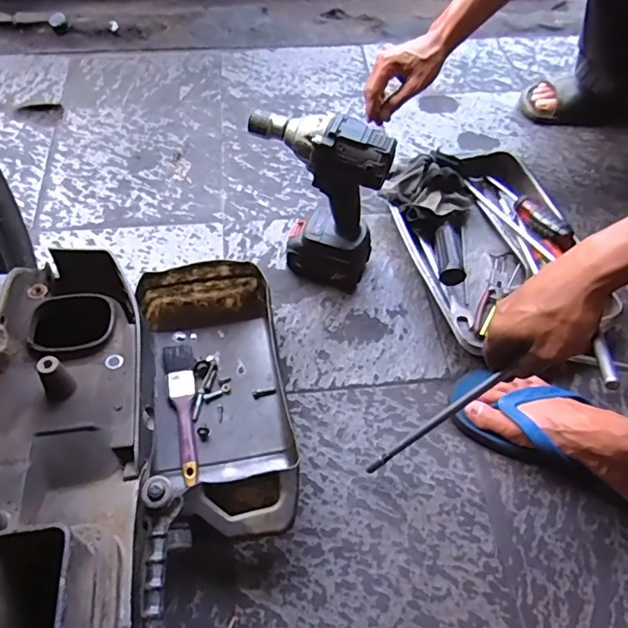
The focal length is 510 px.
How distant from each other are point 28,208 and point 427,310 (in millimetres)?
653

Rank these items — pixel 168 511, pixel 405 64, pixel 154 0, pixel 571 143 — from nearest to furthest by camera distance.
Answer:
pixel 168 511, pixel 405 64, pixel 571 143, pixel 154 0

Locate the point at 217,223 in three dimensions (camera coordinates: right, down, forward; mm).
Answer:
(-156, -145, 806)

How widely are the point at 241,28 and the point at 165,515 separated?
1.18m

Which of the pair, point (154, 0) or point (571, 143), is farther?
point (154, 0)

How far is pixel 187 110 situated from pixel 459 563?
0.86 m

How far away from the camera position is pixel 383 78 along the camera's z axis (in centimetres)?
72.7

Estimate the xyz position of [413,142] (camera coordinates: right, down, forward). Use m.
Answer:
(0.178, -0.312, 0.925)

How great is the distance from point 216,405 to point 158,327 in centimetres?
13.9

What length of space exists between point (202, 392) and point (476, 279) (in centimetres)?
43.4

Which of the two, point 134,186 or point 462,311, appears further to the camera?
point 134,186

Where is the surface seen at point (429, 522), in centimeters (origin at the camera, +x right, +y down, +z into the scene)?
(13.2, 24.1, 60.1)

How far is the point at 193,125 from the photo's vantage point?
3.037ft

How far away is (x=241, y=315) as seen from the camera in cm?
73.3

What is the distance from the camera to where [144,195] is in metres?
0.83

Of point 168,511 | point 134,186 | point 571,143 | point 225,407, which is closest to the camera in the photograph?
point 168,511

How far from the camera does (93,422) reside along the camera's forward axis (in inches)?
12.10

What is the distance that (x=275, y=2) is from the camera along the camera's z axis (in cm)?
124.4

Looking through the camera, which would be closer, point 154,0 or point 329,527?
point 329,527

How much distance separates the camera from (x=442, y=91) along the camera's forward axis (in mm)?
1016

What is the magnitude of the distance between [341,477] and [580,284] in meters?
0.35

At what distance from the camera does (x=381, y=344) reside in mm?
713

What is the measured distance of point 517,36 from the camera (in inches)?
44.93
